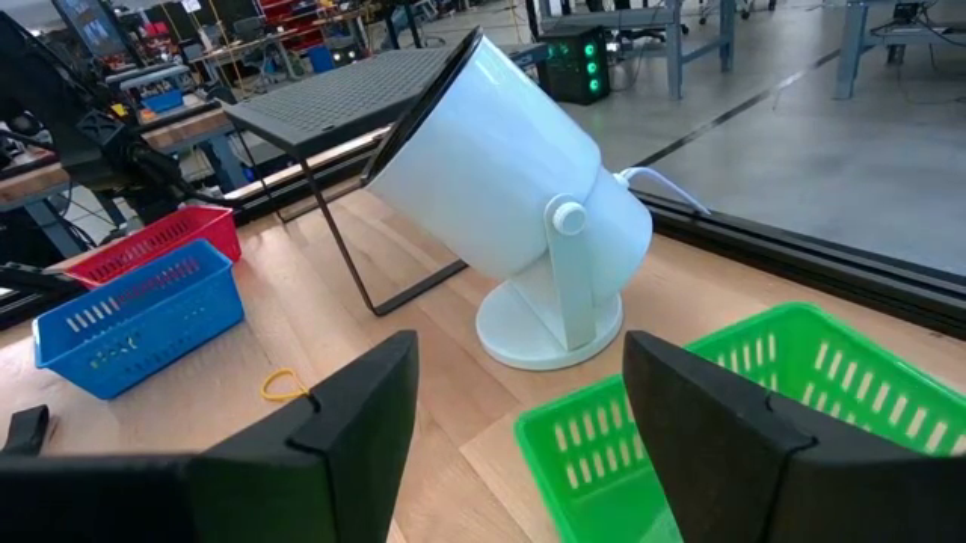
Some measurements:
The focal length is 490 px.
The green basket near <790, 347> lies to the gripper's right.
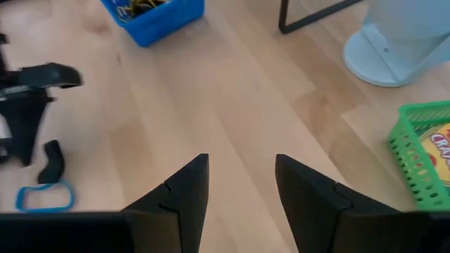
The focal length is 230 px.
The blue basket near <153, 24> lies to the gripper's left.
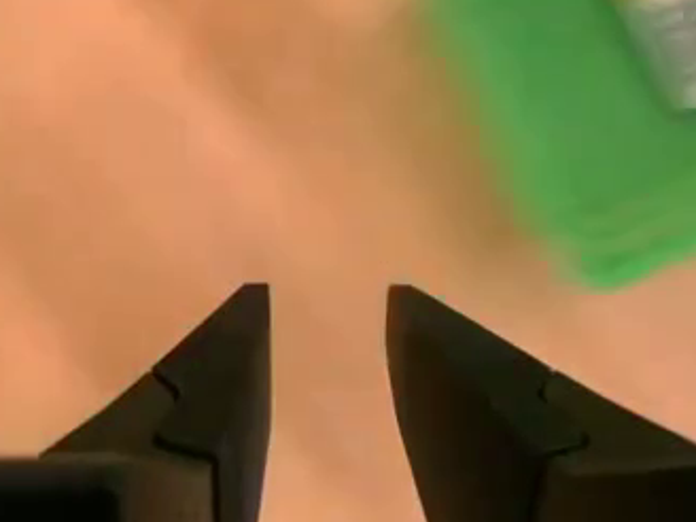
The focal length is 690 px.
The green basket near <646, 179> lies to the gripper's right.
